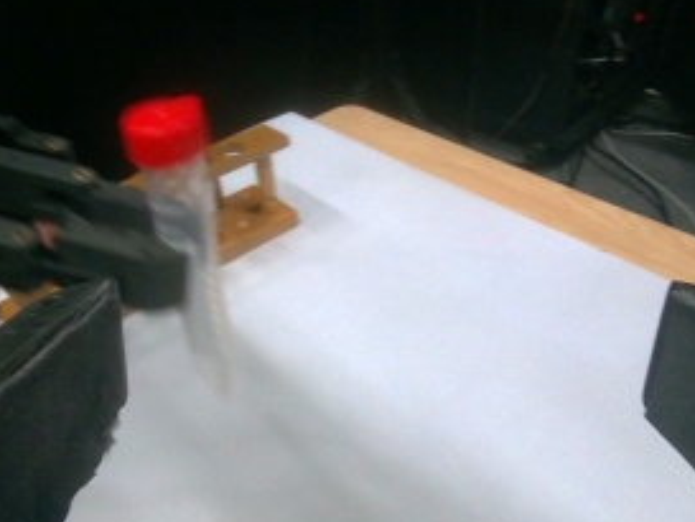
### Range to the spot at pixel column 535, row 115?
approx. 1.60 metres

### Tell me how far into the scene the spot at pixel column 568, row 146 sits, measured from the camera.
approx. 1.74 metres

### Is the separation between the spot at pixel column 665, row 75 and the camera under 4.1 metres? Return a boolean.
true

